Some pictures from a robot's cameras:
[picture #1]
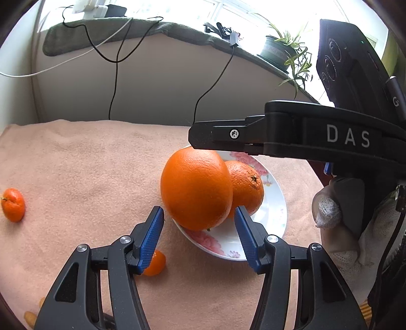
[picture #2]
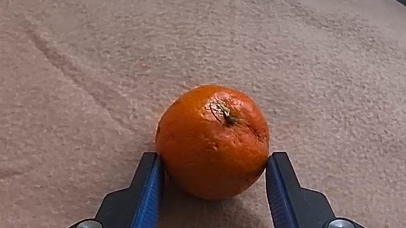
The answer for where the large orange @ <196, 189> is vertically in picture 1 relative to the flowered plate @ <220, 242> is up.
